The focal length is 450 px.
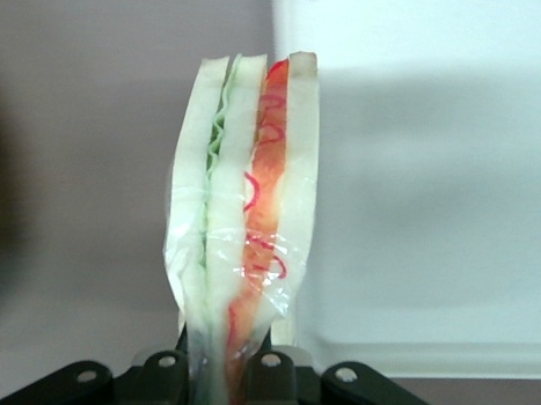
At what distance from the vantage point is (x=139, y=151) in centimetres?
26.9

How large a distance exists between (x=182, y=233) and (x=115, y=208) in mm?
175

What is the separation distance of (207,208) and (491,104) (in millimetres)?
186

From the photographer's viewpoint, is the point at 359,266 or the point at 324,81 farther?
the point at 359,266

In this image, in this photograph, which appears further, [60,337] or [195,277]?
[60,337]

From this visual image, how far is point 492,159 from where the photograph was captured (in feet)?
0.83

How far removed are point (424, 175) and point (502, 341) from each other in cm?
12.8

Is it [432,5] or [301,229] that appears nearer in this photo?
[301,229]

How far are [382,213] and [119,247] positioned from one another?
16.9cm

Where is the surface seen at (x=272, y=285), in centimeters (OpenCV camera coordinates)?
(0.1, 2.2, 12.4)

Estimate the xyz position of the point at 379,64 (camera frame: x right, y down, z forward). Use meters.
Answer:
(0.058, -0.074, 0.237)

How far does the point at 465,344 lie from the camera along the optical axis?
11.73 inches

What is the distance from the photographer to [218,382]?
11.6 centimetres

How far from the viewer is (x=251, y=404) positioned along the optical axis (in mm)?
95

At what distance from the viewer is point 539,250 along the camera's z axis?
0.890ft

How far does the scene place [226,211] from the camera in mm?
127

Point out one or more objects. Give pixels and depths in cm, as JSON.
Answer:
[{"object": "sandwich", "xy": [242, 244], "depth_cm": 12.5}, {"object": "tray", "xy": [495, 48], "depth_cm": 23.0}]

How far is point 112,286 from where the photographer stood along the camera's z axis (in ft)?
1.01
